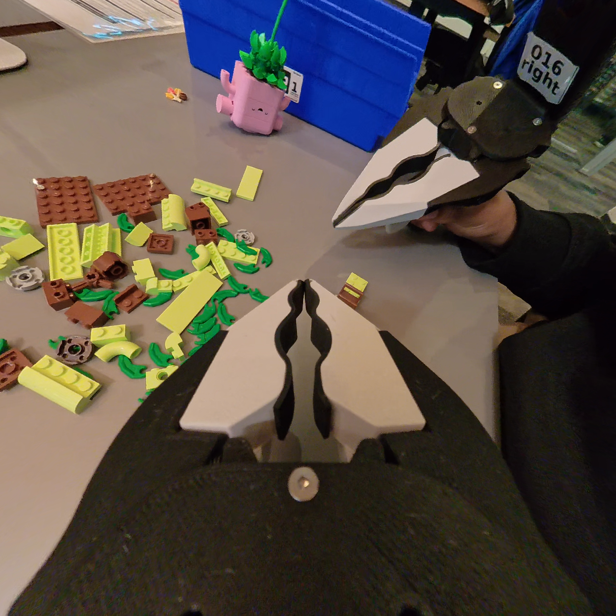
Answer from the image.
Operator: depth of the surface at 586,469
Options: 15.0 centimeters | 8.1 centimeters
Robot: 15.0 centimeters
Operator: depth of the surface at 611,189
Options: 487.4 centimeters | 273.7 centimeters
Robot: 273.7 centimeters
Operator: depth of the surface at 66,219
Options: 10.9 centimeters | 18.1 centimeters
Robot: 18.1 centimeters
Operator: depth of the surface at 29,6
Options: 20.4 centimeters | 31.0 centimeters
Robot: 31.0 centimeters
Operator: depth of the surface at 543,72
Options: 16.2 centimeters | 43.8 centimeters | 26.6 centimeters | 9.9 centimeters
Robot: 16.2 centimeters
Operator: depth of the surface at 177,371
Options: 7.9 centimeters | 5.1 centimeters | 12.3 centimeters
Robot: 7.9 centimeters
